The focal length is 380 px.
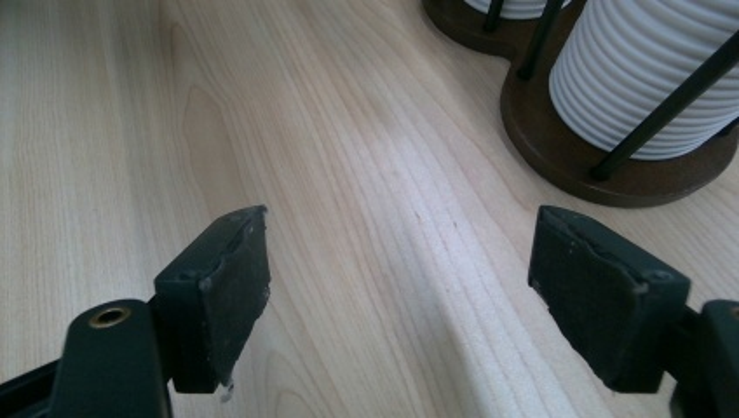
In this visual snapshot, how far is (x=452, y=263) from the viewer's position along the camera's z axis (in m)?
0.17

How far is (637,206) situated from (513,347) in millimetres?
87

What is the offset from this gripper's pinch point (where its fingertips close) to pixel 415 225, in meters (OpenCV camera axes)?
(0.013, 0.001, 0.063)

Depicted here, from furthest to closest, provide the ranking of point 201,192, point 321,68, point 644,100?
point 321,68, point 201,192, point 644,100

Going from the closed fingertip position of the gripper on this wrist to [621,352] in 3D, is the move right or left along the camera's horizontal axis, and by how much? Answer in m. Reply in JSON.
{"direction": "right", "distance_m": 0.036}

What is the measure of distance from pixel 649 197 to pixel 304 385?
6.55 inches

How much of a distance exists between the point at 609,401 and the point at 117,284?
210mm

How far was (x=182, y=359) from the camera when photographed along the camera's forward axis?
0.07 m

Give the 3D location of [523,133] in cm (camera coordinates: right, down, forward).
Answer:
(7.5, -3.6, 18.2)

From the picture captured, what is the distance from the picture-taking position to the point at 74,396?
49 millimetres

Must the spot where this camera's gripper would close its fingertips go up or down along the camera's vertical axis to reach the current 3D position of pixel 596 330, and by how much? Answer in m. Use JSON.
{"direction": "down", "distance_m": 0.017}

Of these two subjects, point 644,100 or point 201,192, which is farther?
point 201,192

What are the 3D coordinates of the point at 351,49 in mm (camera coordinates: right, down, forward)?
(-10, -95, 225)

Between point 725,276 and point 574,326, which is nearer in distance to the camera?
point 574,326

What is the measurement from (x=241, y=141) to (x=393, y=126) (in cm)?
8.1

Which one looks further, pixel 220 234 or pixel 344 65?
pixel 344 65

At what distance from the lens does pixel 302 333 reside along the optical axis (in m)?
0.16

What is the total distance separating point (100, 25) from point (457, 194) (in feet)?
0.84

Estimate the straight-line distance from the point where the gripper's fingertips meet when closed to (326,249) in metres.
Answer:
0.07

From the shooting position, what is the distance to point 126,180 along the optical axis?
7.67 inches

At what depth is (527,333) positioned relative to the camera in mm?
153

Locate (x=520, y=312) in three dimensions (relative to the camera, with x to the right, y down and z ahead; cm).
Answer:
(6.3, 4.3, 15.6)

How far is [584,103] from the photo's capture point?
0.543 ft

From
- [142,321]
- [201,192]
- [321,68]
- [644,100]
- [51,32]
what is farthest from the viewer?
[51,32]

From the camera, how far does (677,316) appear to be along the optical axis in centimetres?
6.3

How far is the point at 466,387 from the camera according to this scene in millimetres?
146
